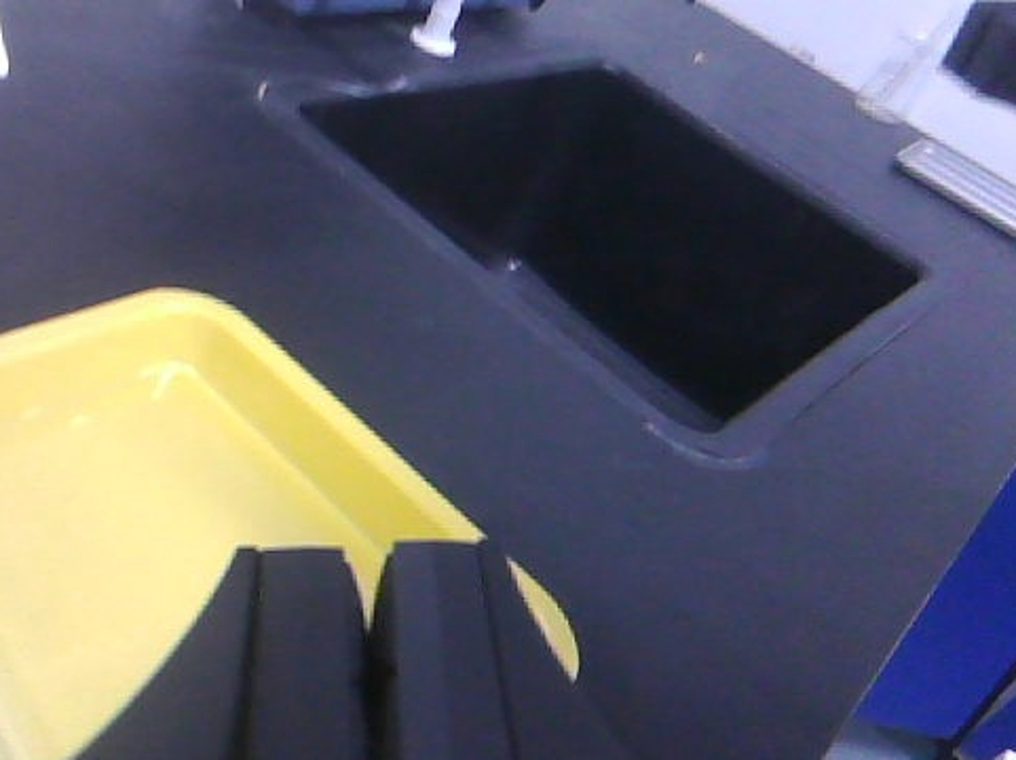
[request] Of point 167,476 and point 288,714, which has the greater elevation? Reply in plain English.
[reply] It's point 288,714.
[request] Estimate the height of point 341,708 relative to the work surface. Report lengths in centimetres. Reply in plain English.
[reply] Its height is 26.4cm.
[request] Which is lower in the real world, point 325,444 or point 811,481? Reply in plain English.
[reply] It's point 811,481.
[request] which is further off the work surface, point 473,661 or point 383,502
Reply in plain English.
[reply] Point 473,661 is higher.
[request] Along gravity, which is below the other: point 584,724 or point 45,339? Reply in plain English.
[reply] Point 45,339 is lower.
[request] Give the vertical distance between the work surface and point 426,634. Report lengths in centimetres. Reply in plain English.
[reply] Its height is 26.5cm.
